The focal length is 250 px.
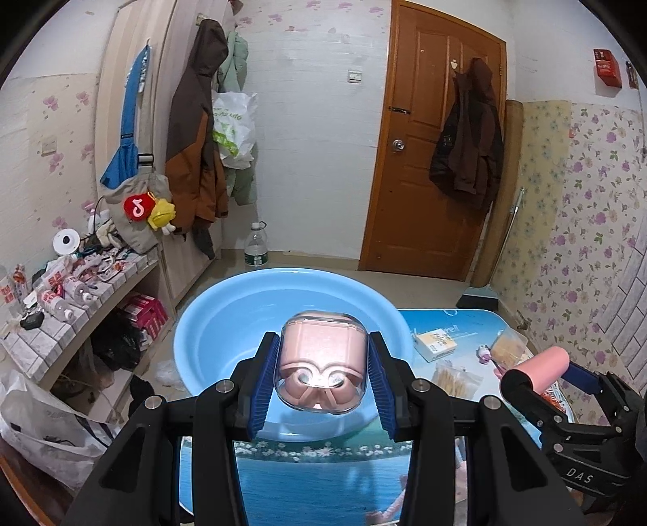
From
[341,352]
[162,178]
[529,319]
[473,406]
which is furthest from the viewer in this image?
[529,319]

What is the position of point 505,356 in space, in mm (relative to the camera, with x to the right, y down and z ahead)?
(327, 148, 339)

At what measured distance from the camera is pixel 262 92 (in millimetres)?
1206

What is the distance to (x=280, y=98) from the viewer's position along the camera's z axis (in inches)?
48.51

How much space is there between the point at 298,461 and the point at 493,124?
1765 millimetres

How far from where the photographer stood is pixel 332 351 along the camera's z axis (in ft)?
0.329

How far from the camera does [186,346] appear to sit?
0.213 m

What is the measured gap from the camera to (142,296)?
2.943ft

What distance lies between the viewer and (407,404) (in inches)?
2.73

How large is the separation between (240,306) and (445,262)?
1763mm

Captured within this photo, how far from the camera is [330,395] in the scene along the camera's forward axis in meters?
0.091

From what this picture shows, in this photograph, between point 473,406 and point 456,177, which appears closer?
point 473,406

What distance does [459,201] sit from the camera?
148.3 centimetres

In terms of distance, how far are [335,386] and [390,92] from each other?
1642 mm

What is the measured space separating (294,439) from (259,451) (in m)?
0.104

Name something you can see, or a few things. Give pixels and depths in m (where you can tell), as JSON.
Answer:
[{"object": "cluttered shelf", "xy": [68, 308]}, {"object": "small yellow-white box", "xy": [436, 343], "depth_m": 0.354}, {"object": "clear cover", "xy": [322, 356]}, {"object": "blue plastic basin", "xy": [226, 323], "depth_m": 0.308}]

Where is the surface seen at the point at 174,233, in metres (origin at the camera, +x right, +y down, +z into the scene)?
(-0.641, -0.175, 0.924)

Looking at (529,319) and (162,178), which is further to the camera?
(529,319)
